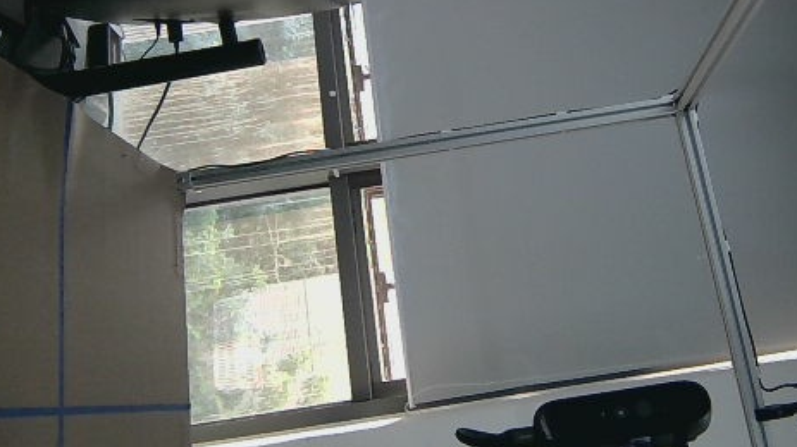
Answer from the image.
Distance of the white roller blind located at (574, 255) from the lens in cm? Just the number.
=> 262.3
